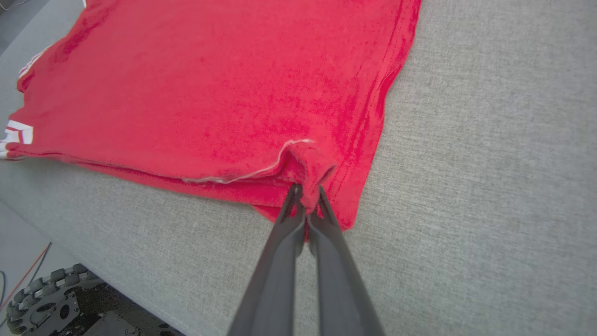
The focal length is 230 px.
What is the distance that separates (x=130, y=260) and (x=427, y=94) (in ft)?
0.84

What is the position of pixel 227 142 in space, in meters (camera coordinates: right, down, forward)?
(-0.053, -0.019, 0.175)

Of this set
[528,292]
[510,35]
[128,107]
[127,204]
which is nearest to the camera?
[528,292]

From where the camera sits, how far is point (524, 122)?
0.428 ft

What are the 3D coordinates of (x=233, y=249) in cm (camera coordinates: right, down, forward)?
(-4.3, 5.7, 15.7)

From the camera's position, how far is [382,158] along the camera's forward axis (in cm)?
14.6

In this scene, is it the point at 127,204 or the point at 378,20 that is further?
the point at 127,204

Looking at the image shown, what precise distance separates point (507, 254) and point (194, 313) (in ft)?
0.64

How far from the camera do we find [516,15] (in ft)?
0.50

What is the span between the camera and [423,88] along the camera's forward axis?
0.15m

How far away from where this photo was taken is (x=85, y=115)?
23.0 cm

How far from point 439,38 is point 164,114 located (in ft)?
0.74

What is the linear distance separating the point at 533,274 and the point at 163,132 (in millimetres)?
265

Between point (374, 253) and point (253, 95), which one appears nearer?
point (374, 253)

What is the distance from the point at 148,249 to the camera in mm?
178

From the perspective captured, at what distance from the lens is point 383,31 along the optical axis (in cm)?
16.9

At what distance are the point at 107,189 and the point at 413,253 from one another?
25.1cm

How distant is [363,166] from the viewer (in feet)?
0.47

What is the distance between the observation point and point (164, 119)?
0.652 feet

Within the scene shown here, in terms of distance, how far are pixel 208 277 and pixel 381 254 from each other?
0.384 ft

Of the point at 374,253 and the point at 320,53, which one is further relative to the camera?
the point at 320,53

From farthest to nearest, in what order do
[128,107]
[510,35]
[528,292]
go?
1. [128,107]
2. [510,35]
3. [528,292]

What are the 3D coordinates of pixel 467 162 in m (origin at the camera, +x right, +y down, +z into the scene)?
(0.100, -0.003, 0.133)
